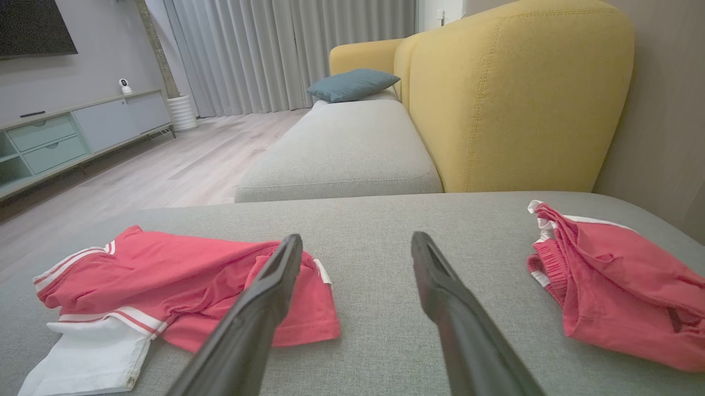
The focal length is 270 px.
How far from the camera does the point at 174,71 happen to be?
10.811 feet

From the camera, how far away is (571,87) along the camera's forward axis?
47.8 cm

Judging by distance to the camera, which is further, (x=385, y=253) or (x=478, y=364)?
(x=385, y=253)

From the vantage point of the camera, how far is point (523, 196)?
1.600 feet

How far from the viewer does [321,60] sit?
339.1 cm

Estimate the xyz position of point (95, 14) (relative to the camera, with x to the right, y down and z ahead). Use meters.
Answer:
(-2.333, -1.866, 2.289)

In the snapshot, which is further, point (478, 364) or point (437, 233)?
point (437, 233)

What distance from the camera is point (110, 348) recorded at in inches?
10.52

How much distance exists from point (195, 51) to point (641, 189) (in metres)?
4.440

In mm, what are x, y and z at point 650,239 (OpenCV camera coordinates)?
(412, 27, 357)

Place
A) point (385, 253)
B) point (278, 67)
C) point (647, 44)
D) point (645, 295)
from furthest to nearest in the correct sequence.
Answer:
point (278, 67), point (647, 44), point (385, 253), point (645, 295)

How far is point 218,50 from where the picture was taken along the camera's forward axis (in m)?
3.399

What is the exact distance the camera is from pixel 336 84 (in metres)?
1.695

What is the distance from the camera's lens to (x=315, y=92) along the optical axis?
181.6 centimetres

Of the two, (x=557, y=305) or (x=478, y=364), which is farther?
(x=557, y=305)

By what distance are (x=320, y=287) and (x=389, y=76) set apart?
175.3 cm

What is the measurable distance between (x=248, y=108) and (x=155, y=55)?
3.775 ft

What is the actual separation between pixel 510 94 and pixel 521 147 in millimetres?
110

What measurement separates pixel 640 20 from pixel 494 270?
58.5 cm

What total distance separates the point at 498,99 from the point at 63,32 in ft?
10.583

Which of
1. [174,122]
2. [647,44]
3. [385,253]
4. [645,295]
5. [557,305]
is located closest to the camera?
[645,295]

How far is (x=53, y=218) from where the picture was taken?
4.823 feet

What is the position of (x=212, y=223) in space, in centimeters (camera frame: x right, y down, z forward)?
(-24.7, 0.5, 47.6)
